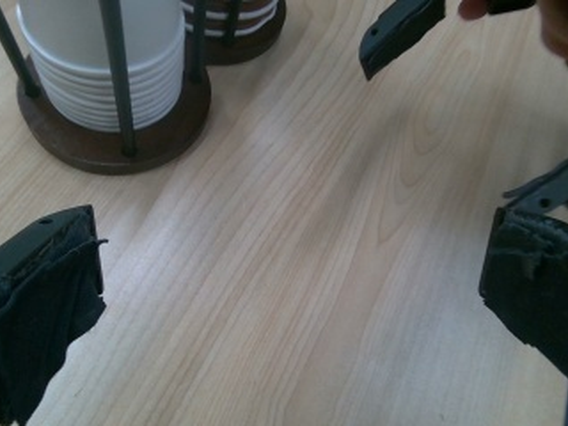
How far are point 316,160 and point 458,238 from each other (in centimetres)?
10.1

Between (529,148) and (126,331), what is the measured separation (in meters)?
0.303

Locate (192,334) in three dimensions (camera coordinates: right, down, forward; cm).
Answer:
(-4.5, 5.9, 18.3)

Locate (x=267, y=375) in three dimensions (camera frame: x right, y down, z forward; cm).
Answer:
(-0.8, 7.8, 18.6)

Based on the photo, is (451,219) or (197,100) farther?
(451,219)

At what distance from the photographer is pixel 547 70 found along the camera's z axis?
34.7 centimetres

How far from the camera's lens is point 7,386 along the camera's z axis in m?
0.057

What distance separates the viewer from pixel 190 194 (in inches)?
8.38

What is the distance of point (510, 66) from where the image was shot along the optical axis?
336 millimetres

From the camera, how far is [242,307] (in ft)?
0.641

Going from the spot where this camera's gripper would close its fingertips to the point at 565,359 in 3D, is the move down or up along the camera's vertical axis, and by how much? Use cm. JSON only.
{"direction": "down", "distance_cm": 1.7}

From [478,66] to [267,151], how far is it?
0.675ft

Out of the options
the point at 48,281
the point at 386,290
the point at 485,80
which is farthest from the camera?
the point at 485,80

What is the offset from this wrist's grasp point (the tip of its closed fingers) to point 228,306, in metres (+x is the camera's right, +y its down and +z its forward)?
(-0.028, 0.040, 0.080)

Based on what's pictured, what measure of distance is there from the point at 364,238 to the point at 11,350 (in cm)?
19.6

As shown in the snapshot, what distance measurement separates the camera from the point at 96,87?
0.169 metres

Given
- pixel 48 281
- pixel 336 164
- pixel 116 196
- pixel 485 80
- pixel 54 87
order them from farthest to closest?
pixel 485 80 → pixel 336 164 → pixel 116 196 → pixel 54 87 → pixel 48 281

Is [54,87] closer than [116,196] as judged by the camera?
Yes

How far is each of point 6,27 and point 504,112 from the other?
0.328m

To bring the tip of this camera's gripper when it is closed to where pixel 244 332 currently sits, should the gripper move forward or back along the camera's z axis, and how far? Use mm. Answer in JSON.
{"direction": "forward", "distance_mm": 77}

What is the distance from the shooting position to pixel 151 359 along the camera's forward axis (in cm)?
17.4

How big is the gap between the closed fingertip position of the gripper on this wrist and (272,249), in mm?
100

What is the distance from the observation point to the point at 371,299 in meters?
0.217

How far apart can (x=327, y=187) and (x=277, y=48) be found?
11.2 cm

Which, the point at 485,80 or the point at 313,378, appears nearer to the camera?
the point at 313,378

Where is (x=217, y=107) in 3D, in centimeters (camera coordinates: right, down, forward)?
(-4.3, -6.7, 24.2)

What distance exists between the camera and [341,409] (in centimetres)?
18.9
